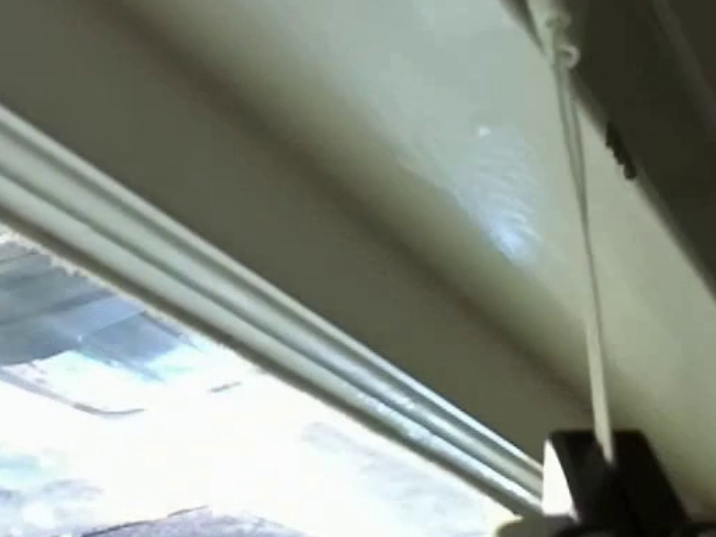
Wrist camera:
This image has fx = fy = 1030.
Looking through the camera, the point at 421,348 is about 359 mm away.
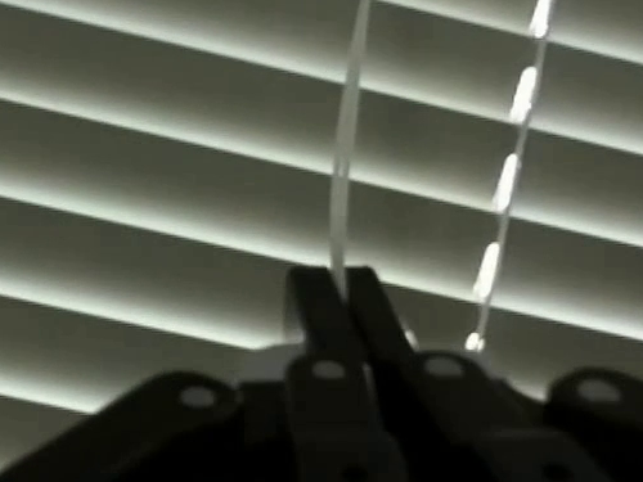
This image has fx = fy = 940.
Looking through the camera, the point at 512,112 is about 211 mm away.
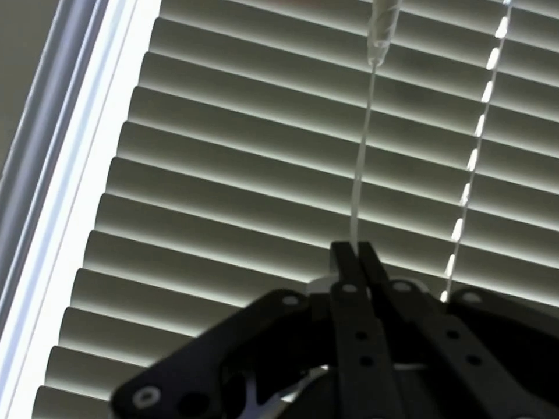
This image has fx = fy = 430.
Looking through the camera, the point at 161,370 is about 92 mm away.
